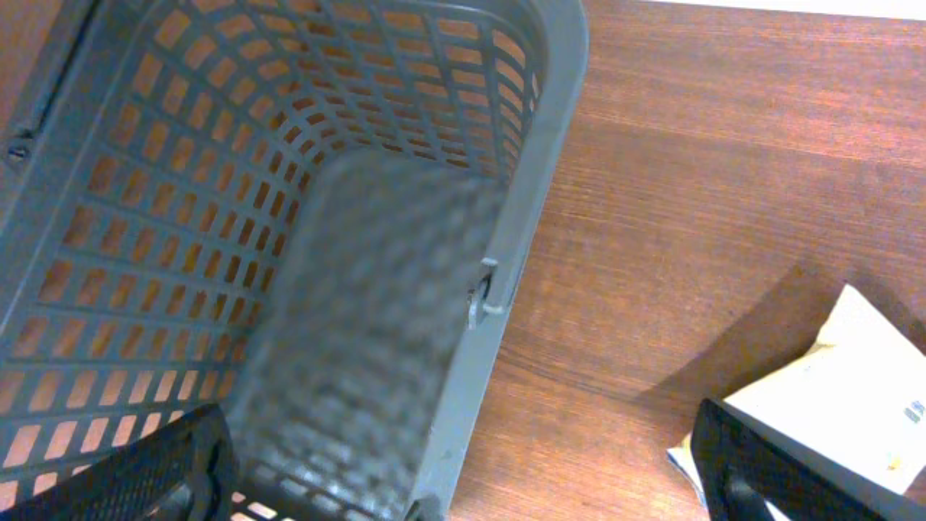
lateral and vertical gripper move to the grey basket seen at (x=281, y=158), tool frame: 17.7 centimeters to the left, 3.8 centimeters down.
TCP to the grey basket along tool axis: 38.2 centimeters.
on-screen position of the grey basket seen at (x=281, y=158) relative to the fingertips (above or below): Above.
